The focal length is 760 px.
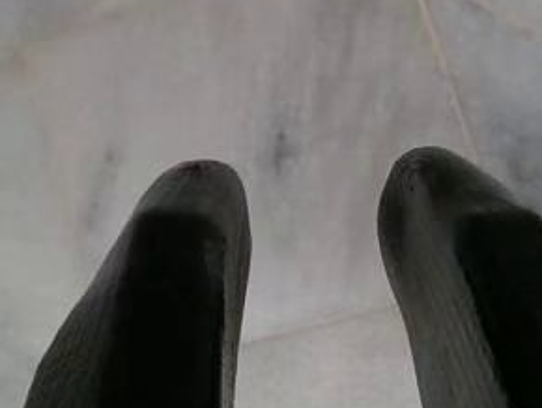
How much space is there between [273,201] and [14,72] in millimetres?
288

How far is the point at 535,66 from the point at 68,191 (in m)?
0.44

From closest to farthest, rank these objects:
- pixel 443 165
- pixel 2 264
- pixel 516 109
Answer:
pixel 443 165, pixel 516 109, pixel 2 264

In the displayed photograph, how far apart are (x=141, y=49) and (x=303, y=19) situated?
15.6 cm

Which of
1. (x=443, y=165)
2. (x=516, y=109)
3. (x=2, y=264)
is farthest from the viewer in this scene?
(x=2, y=264)

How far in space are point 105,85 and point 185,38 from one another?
9.0 cm

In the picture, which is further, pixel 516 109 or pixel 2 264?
pixel 2 264

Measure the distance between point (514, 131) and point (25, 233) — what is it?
1.531 feet

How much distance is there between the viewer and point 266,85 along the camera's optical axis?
680 millimetres

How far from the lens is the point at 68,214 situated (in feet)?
2.37

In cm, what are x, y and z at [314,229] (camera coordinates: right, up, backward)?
(3.8, -2.2, -68.2)

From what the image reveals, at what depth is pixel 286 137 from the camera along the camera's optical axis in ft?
2.23

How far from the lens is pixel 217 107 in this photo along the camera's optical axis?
0.69 metres

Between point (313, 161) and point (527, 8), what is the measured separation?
0.23 metres

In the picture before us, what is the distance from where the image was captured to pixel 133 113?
27.69 inches

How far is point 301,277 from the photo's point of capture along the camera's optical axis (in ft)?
2.25

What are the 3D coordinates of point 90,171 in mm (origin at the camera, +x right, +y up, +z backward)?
(-173, 31, -715)

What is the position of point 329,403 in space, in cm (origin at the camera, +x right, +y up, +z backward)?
(5.1, -17.5, -68.8)

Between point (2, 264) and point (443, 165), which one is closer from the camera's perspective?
point (443, 165)

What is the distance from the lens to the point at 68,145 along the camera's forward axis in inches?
28.27

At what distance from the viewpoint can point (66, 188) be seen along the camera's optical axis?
0.72 m

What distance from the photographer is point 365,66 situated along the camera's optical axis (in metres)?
0.66
